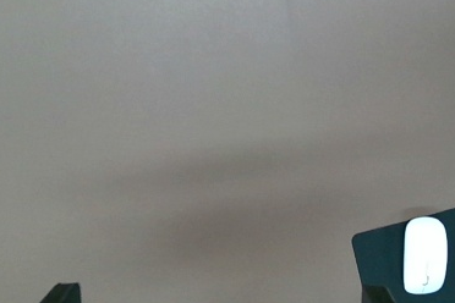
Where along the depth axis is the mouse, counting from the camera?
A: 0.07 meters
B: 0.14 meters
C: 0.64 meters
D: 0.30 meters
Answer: C
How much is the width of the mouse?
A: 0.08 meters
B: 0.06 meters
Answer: B
